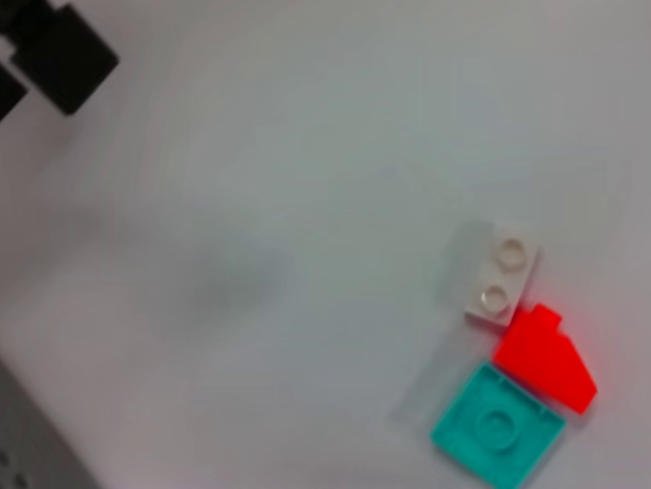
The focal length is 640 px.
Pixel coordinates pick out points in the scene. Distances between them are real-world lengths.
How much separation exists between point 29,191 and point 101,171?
34mm

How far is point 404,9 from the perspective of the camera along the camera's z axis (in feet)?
0.742

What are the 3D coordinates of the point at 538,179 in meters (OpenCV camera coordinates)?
(0.070, -0.022, 0.213)

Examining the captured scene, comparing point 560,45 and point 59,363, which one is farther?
point 59,363

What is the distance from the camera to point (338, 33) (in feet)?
0.762

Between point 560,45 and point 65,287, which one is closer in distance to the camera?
point 560,45

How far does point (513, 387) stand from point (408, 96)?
0.342ft

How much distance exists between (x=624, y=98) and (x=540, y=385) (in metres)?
0.095

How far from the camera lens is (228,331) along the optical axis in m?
0.240

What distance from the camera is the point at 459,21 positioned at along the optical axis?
0.221 meters

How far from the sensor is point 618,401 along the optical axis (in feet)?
0.678

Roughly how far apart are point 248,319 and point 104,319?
0.200 feet

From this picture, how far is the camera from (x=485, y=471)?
0.206 meters

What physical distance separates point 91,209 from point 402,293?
0.422 ft

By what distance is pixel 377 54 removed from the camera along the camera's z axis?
0.228 meters

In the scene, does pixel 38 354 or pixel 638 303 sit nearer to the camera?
pixel 638 303

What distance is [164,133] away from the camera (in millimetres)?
250

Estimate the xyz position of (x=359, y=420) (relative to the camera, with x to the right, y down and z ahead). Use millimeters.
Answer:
(12, 62, 227)

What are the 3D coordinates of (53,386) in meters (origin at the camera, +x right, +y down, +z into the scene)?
(-0.110, 0.057, 0.259)

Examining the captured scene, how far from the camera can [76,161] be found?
10.19 inches

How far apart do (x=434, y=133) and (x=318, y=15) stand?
62mm
